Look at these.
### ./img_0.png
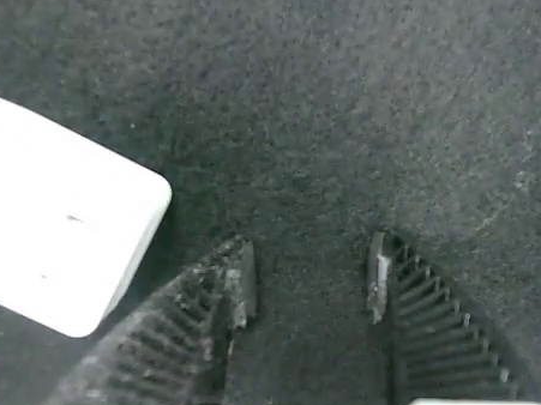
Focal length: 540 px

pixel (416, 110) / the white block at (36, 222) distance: 76 mm
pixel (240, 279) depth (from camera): 110 mm
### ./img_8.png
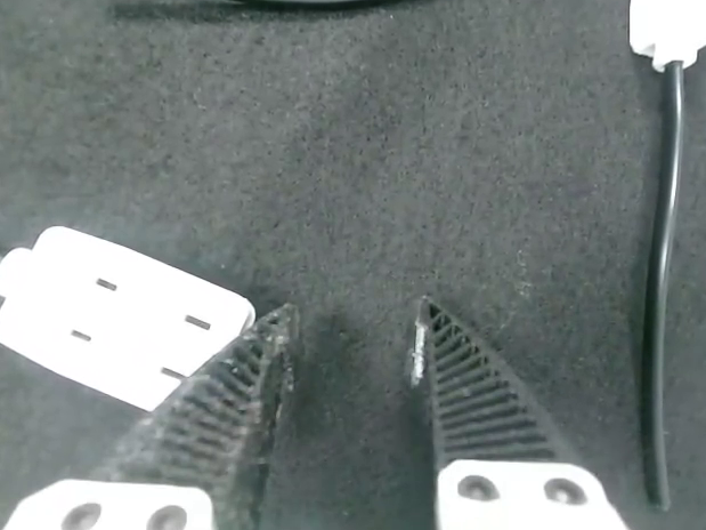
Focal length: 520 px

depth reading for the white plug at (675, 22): 151 mm
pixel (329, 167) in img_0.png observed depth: 115 mm
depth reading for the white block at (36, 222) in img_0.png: 98 mm
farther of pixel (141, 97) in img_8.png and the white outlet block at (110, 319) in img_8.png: pixel (141, 97) in img_8.png
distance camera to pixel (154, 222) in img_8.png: 134 mm
